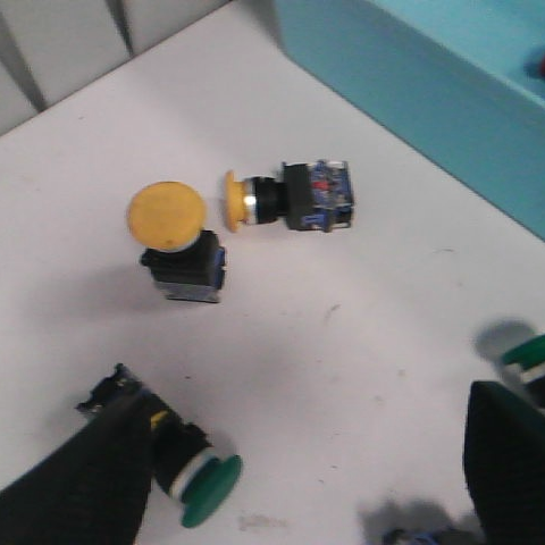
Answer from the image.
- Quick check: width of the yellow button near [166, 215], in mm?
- Best guess: 36 mm.
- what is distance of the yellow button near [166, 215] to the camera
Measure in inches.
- 10.5 in from the camera.
